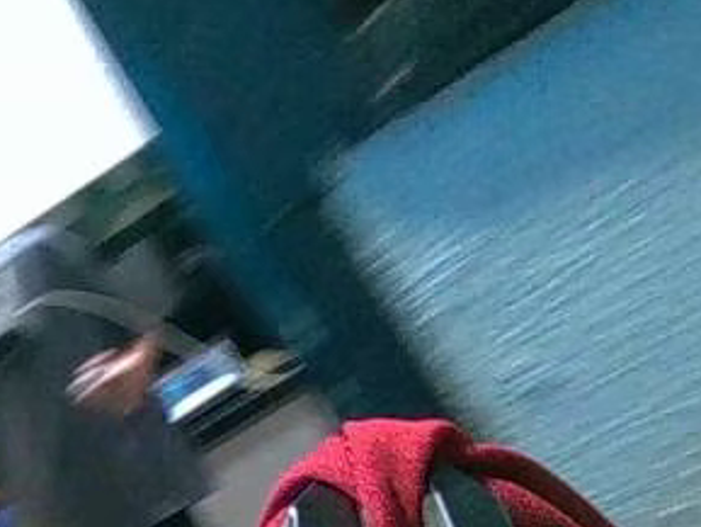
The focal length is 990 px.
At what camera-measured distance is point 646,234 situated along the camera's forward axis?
0.210 meters

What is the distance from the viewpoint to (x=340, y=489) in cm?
9.7

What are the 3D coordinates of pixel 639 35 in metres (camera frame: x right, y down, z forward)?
(0.058, -0.045, 0.209)

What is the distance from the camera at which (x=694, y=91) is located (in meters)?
0.208

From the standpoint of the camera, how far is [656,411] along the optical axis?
0.697ft

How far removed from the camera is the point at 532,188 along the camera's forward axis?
21.4 centimetres

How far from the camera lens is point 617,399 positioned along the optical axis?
0.213 metres

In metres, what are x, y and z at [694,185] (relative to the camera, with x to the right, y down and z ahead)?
(0.070, -0.015, 0.208)

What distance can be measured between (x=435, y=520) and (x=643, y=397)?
13.4 cm

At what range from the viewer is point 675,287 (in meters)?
0.210

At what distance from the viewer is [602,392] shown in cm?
21.3

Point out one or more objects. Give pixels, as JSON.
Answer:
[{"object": "person", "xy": [25, 448]}]
